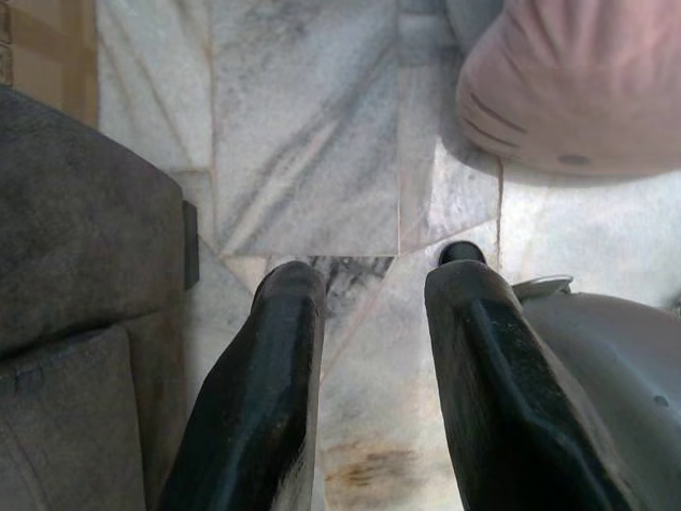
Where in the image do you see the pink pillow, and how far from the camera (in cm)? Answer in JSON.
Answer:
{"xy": [578, 84], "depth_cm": 34.1}

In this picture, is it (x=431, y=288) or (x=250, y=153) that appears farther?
(x=250, y=153)

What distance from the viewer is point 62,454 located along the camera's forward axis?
0.366 m

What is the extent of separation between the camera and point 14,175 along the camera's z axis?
1.132 feet

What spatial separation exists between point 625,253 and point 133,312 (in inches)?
25.38

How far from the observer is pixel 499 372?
0.198 ft

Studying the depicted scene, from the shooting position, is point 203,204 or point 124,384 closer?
point 124,384

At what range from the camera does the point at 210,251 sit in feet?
2.270

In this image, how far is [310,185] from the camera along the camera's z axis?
25.97 inches

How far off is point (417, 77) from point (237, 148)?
292 millimetres

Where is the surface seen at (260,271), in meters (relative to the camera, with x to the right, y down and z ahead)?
(-0.124, 0.025, 0.681)

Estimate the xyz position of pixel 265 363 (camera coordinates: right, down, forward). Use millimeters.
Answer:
(-11, 15, 62)

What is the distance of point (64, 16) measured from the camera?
644 mm

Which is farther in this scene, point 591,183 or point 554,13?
point 591,183

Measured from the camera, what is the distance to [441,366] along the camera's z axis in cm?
8.9

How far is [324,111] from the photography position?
651 millimetres

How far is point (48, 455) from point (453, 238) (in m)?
0.522

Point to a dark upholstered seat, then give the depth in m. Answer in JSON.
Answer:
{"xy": [84, 267], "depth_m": 0.420}

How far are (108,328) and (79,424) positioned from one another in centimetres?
9.8
